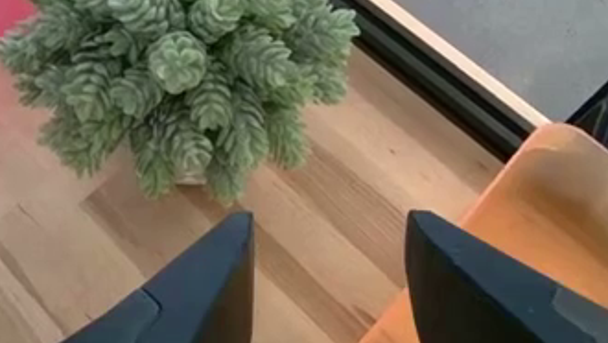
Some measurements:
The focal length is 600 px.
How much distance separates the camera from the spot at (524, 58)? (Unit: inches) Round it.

57

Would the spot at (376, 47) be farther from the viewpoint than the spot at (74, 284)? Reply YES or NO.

YES

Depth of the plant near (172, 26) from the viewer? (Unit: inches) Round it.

9

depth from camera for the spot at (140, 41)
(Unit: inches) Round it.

9

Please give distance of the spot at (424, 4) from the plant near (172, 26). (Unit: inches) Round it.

53

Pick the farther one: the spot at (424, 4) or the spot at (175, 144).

spot at (424, 4)

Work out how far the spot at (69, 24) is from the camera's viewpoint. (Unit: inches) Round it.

9

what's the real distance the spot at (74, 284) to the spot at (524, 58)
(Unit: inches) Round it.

53

